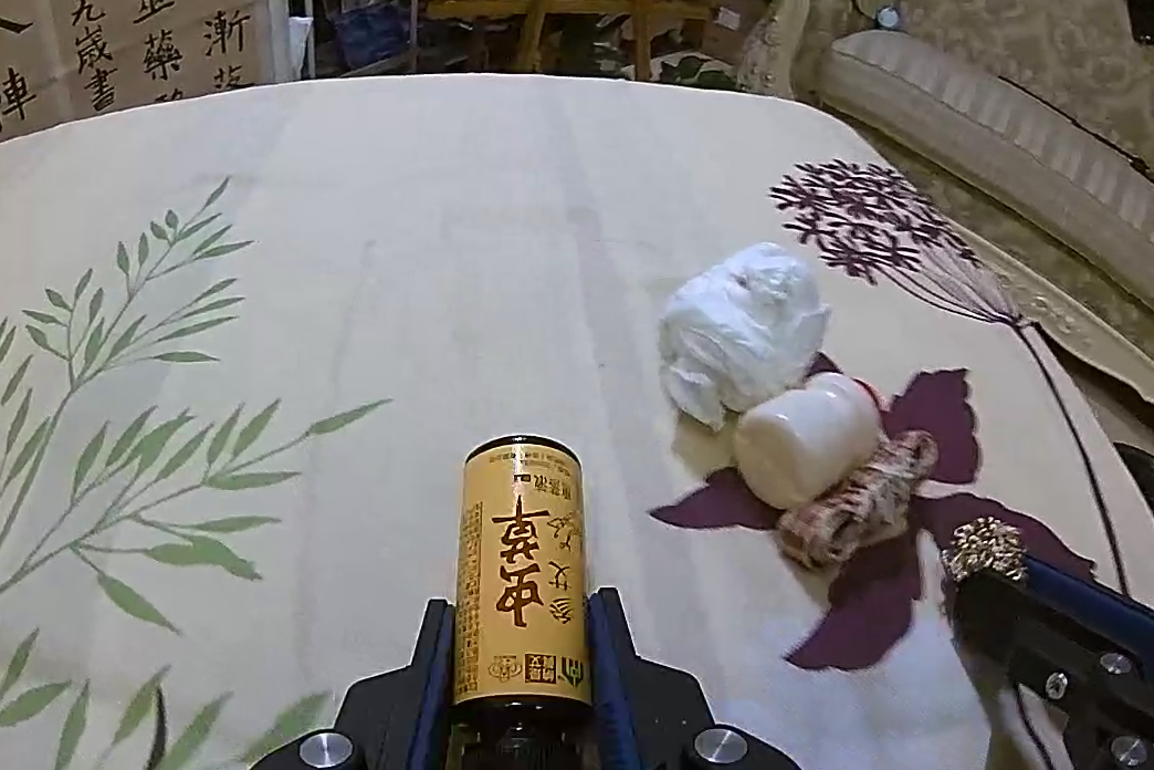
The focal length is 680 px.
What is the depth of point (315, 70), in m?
1.065
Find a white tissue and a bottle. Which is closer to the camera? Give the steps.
White tissue: pixel (742, 330), depth ≈ 15.3 cm
Bottle: pixel (521, 695), depth ≈ 9.9 cm
Depths: 9.9 < 15.3
Answer: bottle
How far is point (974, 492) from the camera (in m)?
0.163
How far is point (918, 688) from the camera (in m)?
0.127
